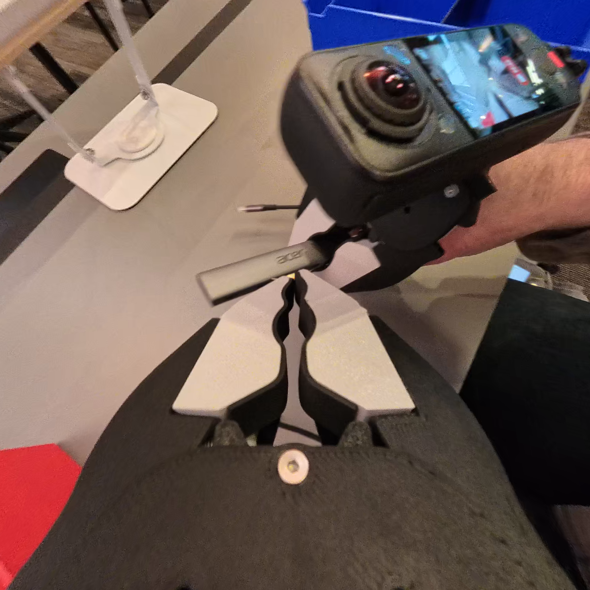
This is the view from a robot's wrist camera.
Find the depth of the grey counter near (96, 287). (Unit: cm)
31.8

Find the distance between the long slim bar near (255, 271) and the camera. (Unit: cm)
15.0

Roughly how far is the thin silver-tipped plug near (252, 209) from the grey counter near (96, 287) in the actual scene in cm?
22.5

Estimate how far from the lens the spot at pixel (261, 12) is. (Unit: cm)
45.8

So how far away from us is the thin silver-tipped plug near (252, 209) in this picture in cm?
30.5

